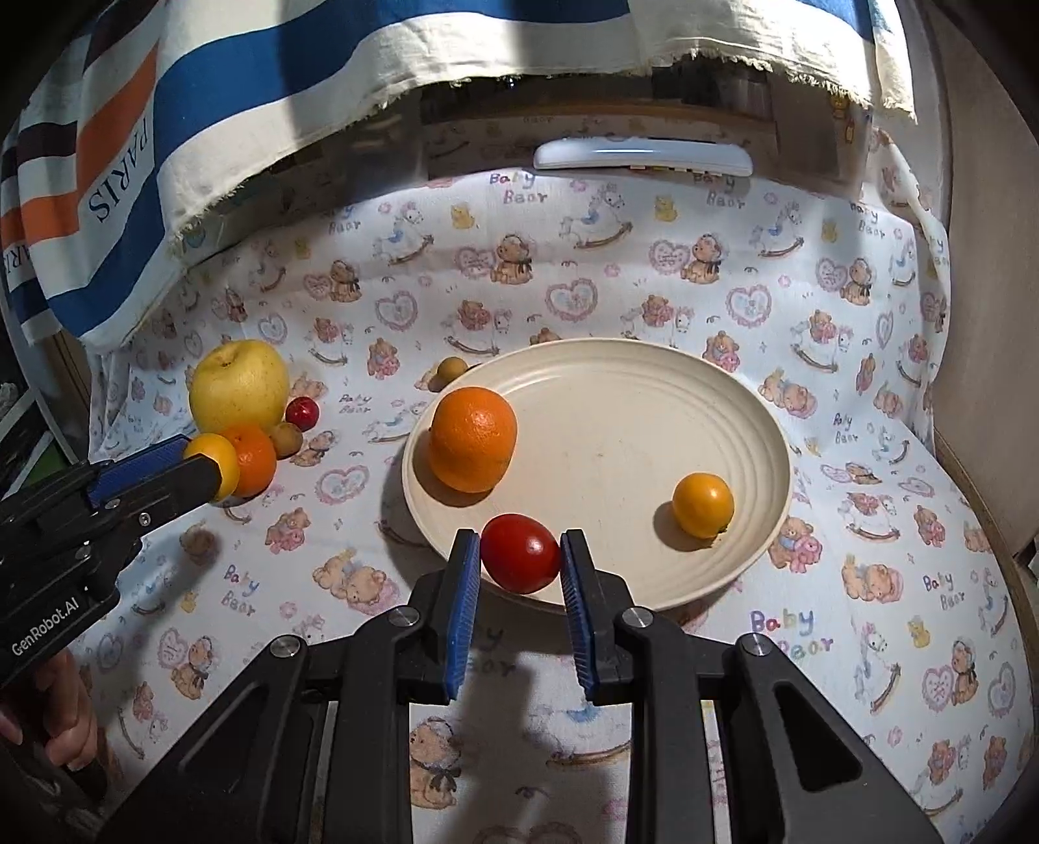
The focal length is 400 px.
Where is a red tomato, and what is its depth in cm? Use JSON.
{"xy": [520, 551], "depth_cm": 11.2}
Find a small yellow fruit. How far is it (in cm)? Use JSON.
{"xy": [703, 506], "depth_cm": 15.0}
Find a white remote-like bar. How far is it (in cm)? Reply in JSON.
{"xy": [643, 154], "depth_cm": 18.6}
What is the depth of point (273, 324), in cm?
30.1
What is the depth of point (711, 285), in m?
0.243
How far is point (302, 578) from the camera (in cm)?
17.0
